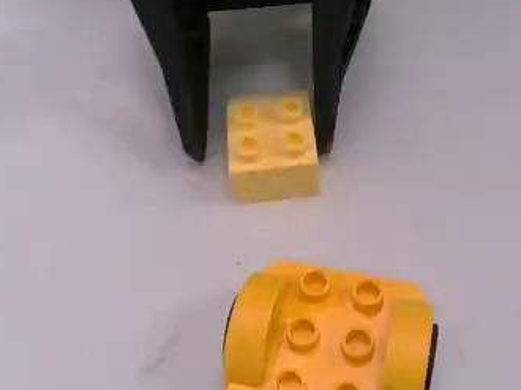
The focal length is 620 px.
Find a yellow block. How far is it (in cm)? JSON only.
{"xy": [270, 130], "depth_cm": 22.8}
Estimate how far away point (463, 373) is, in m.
0.192
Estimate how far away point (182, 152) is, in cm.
25.0
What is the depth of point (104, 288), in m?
0.217
